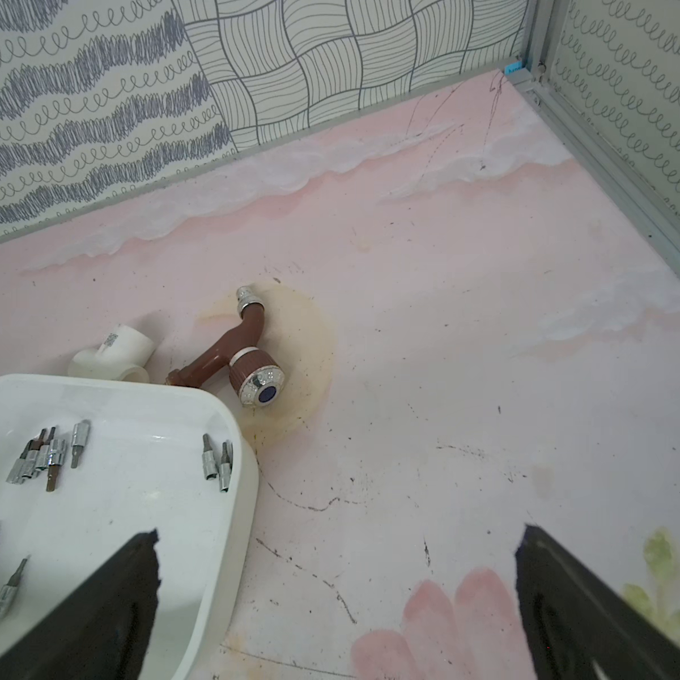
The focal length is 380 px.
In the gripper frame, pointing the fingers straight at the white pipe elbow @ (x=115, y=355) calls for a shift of 0.185 metres left and 0.072 metres down.
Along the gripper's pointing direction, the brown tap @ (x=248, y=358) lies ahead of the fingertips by 0.191 metres.
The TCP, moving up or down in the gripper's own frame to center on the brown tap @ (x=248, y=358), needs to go 0.060 metres down.
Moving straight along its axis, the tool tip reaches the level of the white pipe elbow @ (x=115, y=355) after 0.213 metres.
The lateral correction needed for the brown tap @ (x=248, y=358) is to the left.
